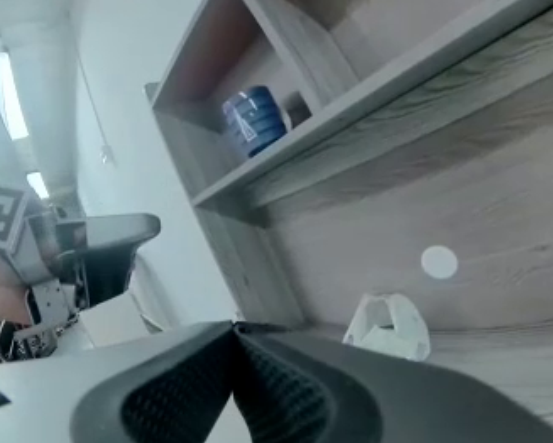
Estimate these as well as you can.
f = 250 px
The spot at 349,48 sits 30 centimetres from the camera.
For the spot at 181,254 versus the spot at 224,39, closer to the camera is the spot at 224,39.
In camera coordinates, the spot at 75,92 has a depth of 150 centimetres.
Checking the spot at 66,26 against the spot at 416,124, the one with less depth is the spot at 416,124.
